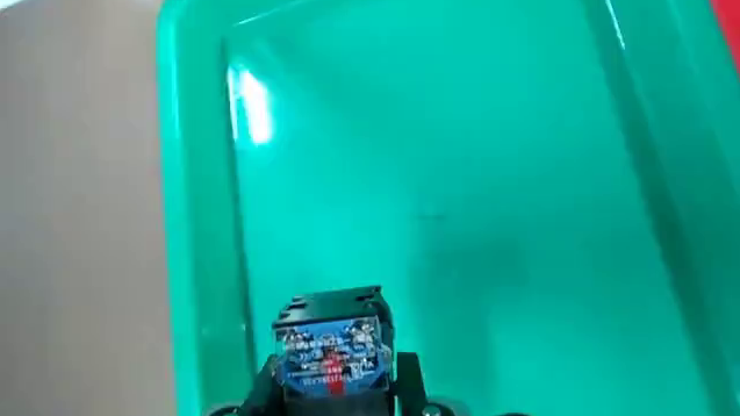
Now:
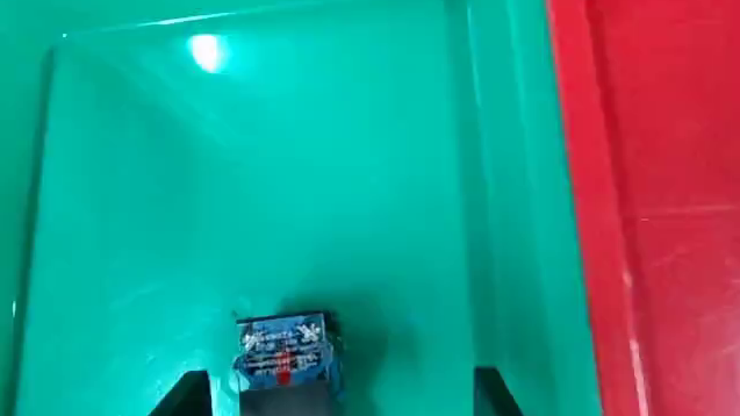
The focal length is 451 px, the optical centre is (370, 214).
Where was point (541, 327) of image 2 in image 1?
[712, 165]
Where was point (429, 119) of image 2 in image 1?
[561, 27]
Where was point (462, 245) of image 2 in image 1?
[614, 125]
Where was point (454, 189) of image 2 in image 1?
[597, 80]
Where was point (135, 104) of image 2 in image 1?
[299, 68]
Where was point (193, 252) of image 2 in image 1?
[374, 175]
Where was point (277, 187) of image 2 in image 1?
[436, 110]
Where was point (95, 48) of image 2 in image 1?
[257, 31]
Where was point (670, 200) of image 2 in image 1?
out of view
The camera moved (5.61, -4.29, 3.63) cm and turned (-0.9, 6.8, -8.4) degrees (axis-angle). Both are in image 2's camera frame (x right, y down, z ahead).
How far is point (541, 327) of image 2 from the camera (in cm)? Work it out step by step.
Same point in image 1: (712, 165)
Lens distortion: small
Without the rotation = (712, 165) rotated by (0.9, -6.8, 8.4) degrees = (638, 205)
Parallax in y = 205 - 327 = -122 px
Pixels from centre = 205 - 214 = -9 px
Depth = (focal length * move down - pixels from centre * move ahead) / parallax = (451 * (-4.29) - (-9) * 3.63) / (-122) = (-1934.79 - (-32.67)) / (-122) = -1902.12 / (-122) = 15.6 cm
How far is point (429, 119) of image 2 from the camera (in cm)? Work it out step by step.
Same point in image 1: (561, 27)
Lens distortion: small
Without the rotation = (561, 27) rotated by (0.9, -6.8, 8.4) degrees = (526, 52)
Parallax in x = 526 - 429 = 97 px
Pixels from centre = 526 - 370 = 156 px
Depth = (focal length * move right - pixels from centre * move ahead) / parallax = (451 * 5.61 - 156 * 3.63) / 97 = (2530.11 - 566.28) / 97 = 1963.83 / 97 = 20.2 cm
